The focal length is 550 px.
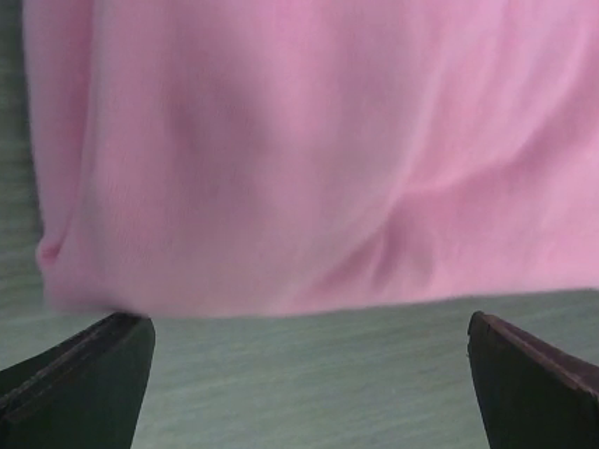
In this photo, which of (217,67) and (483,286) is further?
(483,286)

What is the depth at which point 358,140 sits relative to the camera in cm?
14.0

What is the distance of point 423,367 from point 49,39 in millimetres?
180

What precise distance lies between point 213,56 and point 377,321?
0.402ft

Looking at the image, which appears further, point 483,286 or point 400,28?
point 483,286

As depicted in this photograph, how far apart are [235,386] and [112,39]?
123 millimetres

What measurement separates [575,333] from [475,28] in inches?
7.12

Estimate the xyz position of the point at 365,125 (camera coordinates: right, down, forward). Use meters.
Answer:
(0.017, -0.025, 0.140)

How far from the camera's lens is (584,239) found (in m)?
0.18

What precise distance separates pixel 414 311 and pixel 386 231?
0.234 feet

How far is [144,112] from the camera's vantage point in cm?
12.8

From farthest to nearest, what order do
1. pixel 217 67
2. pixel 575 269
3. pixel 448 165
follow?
pixel 575 269
pixel 448 165
pixel 217 67

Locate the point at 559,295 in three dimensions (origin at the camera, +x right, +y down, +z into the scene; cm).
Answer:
(12.0, 3.3, 24.7)

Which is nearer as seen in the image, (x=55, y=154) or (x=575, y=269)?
(x=55, y=154)

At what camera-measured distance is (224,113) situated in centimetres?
13.0

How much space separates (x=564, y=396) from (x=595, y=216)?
10.9 cm

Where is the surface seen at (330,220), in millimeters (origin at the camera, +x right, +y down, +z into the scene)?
(8, -1, 144)

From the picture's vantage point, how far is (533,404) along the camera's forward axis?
102mm

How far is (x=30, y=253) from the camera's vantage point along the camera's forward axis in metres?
0.15

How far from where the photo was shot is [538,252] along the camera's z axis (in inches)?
6.82

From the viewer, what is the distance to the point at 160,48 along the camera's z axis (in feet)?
0.41

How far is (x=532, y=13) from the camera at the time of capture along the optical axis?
0.15 m

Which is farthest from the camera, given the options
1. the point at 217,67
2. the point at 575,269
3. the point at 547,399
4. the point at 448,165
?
the point at 575,269
